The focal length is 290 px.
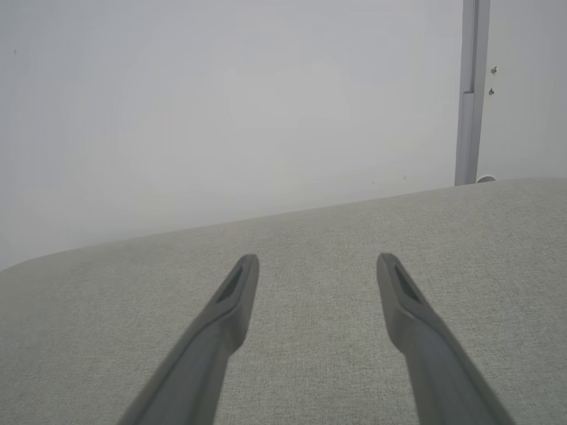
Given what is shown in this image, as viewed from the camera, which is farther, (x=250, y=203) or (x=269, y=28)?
(x=250, y=203)

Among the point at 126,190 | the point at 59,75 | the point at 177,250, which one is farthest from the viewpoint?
the point at 126,190

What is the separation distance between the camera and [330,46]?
49.9cm

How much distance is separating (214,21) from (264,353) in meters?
0.513

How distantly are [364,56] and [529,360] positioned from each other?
49.2 cm

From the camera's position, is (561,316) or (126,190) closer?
(561,316)

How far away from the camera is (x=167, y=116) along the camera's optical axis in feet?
1.913

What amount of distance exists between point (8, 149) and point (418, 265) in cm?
81.7

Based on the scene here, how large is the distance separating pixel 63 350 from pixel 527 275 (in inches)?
19.03

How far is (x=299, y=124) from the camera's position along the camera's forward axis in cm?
56.8

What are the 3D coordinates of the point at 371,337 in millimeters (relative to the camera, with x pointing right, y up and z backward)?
(74, -105, -242)

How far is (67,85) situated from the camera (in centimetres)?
56.9

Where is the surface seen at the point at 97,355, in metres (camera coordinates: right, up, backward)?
(-0.191, -0.147, -0.315)

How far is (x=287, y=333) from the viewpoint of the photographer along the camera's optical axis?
0.877 feet

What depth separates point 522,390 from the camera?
0.593 ft

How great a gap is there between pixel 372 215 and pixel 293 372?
9.32 inches

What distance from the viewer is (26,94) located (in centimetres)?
58.5

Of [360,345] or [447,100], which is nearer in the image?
[360,345]

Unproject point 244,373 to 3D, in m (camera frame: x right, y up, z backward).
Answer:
(-0.032, -0.134, -0.247)

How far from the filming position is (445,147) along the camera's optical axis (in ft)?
1.842

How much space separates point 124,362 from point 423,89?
0.596 m

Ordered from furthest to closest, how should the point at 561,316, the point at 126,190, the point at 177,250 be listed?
the point at 126,190 → the point at 177,250 → the point at 561,316

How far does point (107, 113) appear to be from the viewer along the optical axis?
59.0 centimetres
